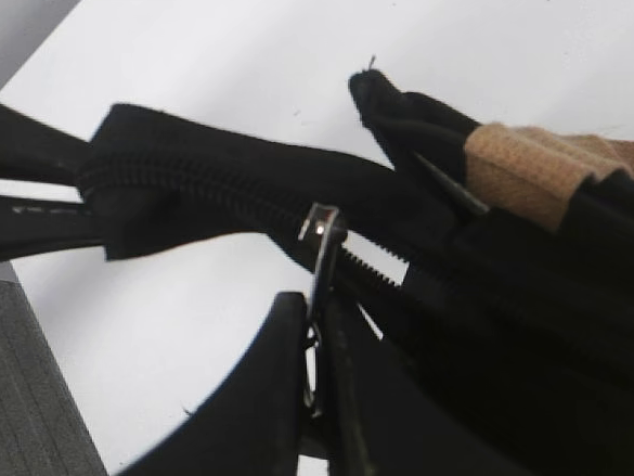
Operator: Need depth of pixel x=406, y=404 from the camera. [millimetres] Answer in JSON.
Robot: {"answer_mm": 76}
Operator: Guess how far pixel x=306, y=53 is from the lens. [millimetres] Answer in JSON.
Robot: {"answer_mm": 368}
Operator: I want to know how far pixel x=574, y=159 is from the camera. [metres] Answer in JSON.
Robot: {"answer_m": 0.103}
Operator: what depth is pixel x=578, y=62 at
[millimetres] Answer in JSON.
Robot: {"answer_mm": 285}
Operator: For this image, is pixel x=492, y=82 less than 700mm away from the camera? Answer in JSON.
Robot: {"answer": true}
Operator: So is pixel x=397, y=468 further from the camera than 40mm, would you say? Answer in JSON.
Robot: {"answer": true}
